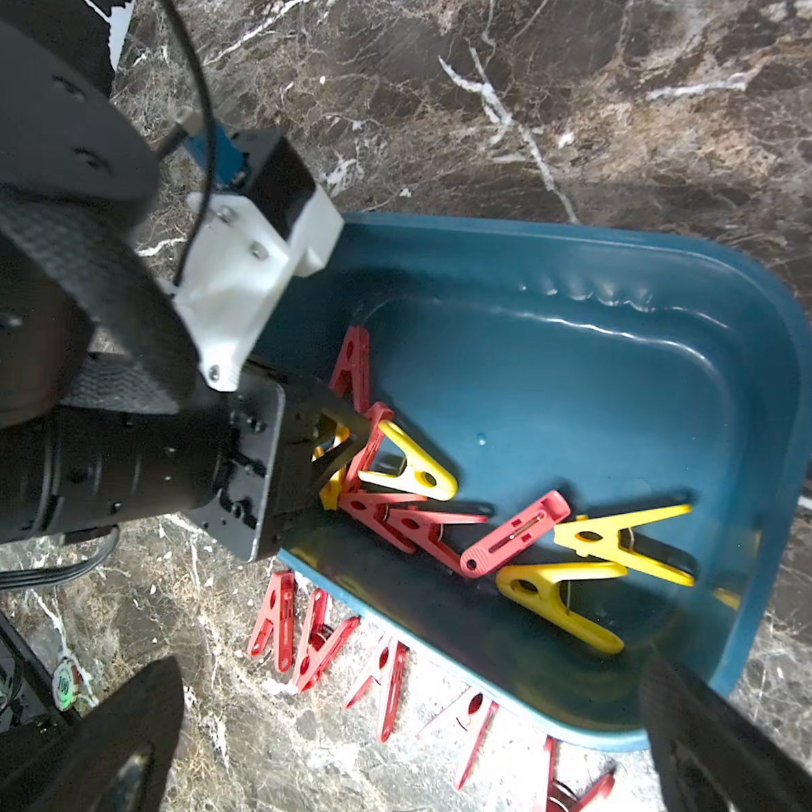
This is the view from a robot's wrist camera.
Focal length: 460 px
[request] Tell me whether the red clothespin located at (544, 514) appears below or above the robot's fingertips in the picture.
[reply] Above
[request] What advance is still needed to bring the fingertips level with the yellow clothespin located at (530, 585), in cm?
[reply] 10.2 cm
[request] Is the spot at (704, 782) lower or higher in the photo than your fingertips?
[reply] Lower
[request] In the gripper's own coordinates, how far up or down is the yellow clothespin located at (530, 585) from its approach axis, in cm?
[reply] Down: 7.8 cm
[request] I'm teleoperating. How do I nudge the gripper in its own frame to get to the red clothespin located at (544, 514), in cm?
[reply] Right: 6.2 cm, down: 4.6 cm, forward: 11.0 cm
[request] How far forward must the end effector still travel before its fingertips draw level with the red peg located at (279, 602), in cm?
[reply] 15.0 cm
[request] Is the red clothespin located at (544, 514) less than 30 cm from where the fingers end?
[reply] Yes
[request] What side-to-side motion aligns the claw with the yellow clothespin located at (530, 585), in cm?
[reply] Right: 5.8 cm
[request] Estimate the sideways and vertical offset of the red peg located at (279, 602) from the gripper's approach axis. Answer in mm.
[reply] Left: 83 mm, down: 142 mm
